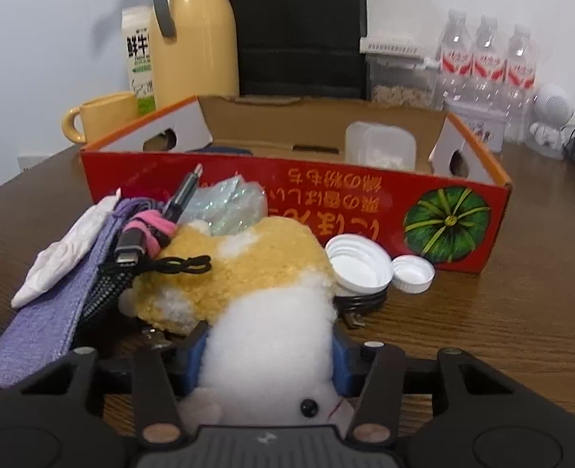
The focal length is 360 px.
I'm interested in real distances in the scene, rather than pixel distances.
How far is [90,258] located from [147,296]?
2.53 inches

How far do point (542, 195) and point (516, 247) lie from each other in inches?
6.51

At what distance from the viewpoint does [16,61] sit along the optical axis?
2.749ft

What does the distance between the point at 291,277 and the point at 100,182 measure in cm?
21.5

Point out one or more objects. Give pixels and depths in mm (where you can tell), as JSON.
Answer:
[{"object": "red cardboard box", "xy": [297, 204], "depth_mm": 236}, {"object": "yellow-and-white plush toy", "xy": [249, 281], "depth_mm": 131}, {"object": "purple cloth", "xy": [51, 320]}, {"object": "braided cable", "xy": [143, 243]}]

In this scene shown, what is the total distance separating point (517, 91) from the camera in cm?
49.6

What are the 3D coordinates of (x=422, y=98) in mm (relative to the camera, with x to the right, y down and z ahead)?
(211, -210, 499)

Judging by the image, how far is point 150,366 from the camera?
0.079 meters

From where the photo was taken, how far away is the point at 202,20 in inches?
17.09

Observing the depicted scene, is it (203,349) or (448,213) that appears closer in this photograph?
(203,349)

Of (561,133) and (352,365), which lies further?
(561,133)

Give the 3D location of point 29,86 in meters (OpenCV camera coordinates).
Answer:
(-0.836, -0.492, 0.875)

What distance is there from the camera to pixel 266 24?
21.06 inches

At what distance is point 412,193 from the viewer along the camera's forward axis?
213 millimetres

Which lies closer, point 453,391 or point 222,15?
point 453,391

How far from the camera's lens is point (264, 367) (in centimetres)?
10.0

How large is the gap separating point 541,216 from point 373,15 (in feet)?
1.541

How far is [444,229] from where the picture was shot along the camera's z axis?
8.68 inches
